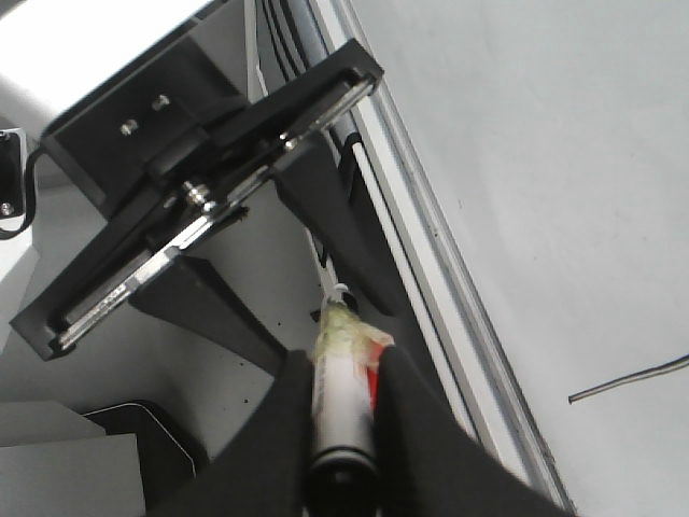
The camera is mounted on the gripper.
Looking through the camera, the spot at (4, 38) is about 0.13 m away.
From the lens, the spot at (567, 489) is about 0.27 m away.
Seen from the camera, the spot at (459, 369) lies at a depth of 0.36 m.
In camera coordinates, the spot at (186, 358) has a depth of 1.14 m.
The estimated distance from the spot at (522, 396) to the spot at (567, 489) is 0.05 m.
